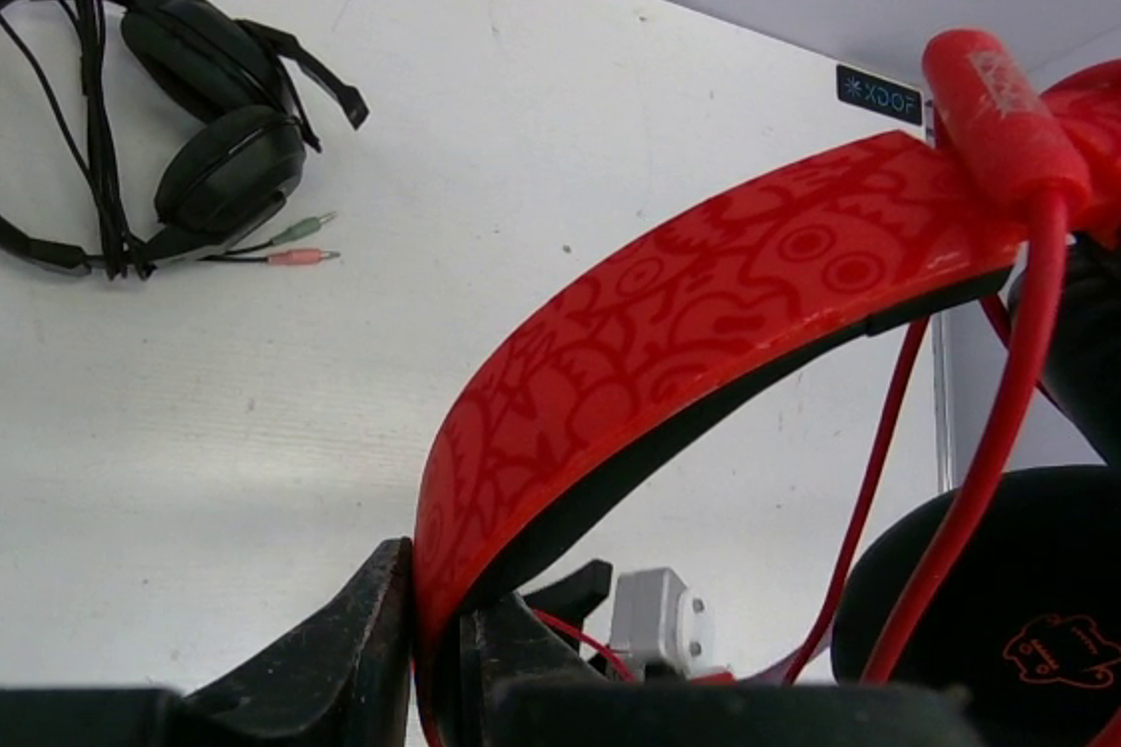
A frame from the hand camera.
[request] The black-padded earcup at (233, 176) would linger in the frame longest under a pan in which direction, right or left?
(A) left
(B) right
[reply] (A)
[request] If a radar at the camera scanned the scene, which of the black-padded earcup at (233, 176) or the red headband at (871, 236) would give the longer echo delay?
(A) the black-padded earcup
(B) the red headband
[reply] (A)
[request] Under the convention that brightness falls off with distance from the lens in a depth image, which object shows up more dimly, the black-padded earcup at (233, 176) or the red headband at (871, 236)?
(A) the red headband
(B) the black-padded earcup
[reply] (B)
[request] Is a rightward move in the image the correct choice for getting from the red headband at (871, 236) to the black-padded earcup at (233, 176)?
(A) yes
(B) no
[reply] (B)
